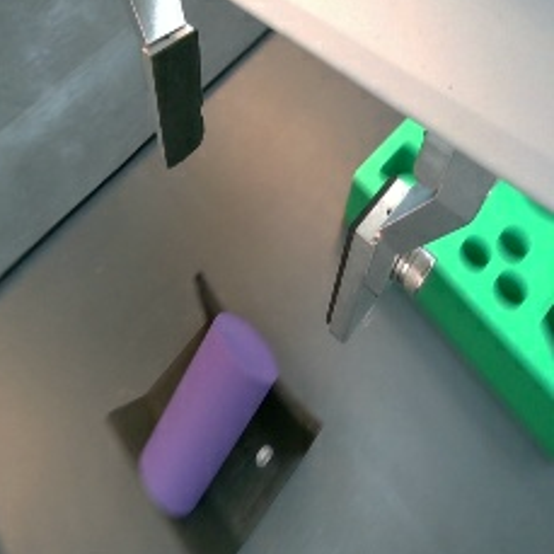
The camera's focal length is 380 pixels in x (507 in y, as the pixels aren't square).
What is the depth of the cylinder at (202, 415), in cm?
23.8
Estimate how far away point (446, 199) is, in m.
0.095
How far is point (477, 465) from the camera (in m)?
0.294
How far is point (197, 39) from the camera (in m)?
0.141
